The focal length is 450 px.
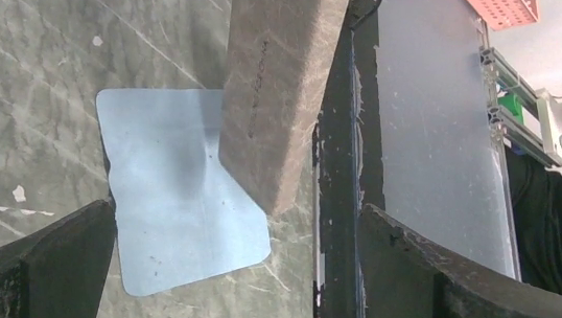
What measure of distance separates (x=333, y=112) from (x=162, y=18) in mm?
212

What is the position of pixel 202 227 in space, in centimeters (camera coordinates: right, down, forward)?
(-5.8, 5.0, 32.9)

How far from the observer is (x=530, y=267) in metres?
1.003

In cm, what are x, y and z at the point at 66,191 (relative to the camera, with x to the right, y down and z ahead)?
(-12.8, 2.0, 26.0)

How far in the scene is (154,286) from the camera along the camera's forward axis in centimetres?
29.2

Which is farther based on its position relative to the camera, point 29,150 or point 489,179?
point 489,179

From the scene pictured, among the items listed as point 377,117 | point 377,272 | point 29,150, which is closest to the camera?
point 377,272

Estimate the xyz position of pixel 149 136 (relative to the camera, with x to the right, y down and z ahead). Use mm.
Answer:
(-92, -16, 309)

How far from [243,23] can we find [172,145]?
0.416 ft

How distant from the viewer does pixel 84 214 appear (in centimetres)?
12.0

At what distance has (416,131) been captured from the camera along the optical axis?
2.012ft

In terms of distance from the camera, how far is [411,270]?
0.324 feet

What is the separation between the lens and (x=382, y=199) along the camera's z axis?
51.4 cm

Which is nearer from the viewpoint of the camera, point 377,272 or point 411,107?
point 377,272

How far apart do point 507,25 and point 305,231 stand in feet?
2.582

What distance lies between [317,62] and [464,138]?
0.600m

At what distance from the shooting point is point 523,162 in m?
1.051

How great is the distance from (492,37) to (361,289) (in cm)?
75.7

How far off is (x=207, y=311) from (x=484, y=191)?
59.3 centimetres

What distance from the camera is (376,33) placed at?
1.888ft

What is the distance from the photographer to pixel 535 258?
1007 mm

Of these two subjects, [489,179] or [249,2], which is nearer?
[249,2]

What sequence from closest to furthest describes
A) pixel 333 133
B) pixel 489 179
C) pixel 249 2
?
pixel 249 2
pixel 333 133
pixel 489 179
